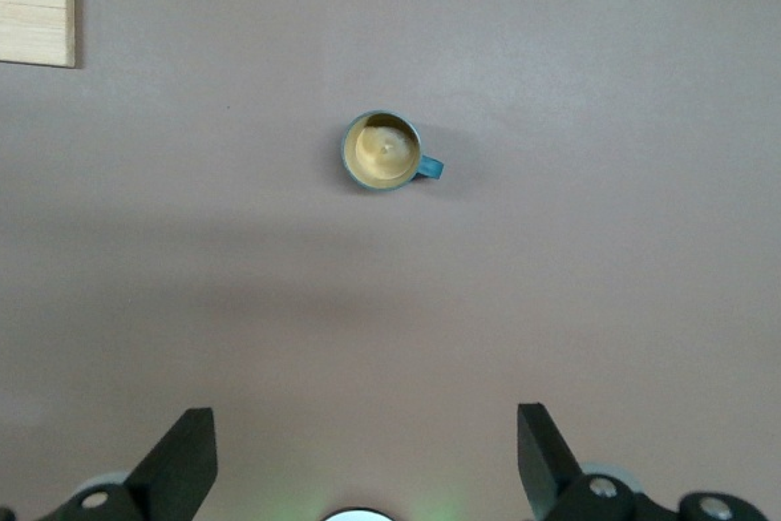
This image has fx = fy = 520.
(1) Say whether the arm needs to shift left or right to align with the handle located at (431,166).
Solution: right
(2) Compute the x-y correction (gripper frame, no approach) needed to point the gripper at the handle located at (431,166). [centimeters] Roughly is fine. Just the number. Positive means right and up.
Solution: (5, 8)
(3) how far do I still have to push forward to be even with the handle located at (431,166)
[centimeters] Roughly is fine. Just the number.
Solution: 43
